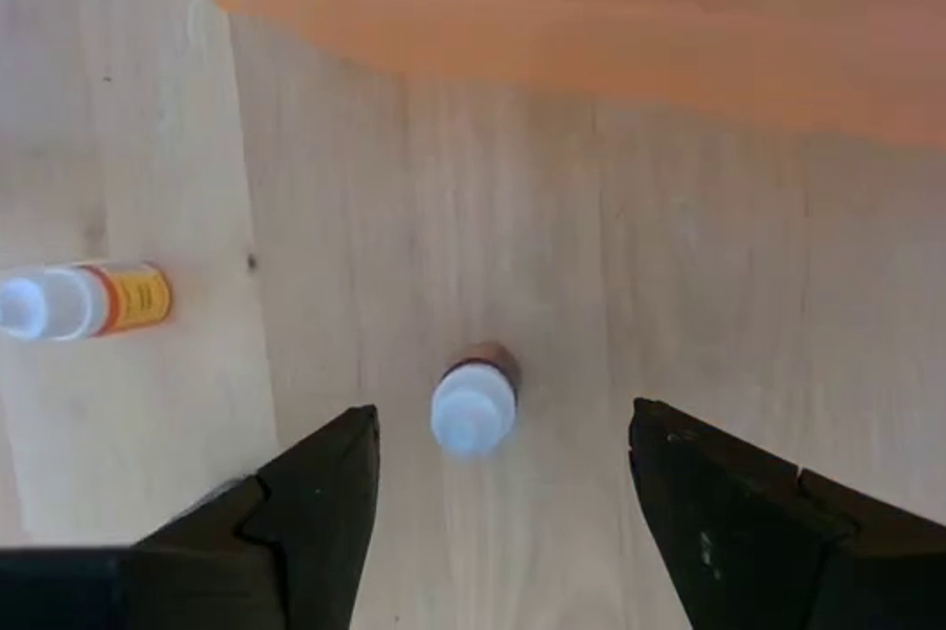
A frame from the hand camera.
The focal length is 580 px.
Straight-line range from the fingertips to the tiny white-capped food coloring bottle seen at column 473, row 409: 9 millimetres.
Depth aside, aligning with the orange label seen at column 139, row 297 needs a move of 93 millimetres left and 8 millimetres up.
The axial distance from the jaws to the orange label seen at column 139, row 297 is 49 millimetres.
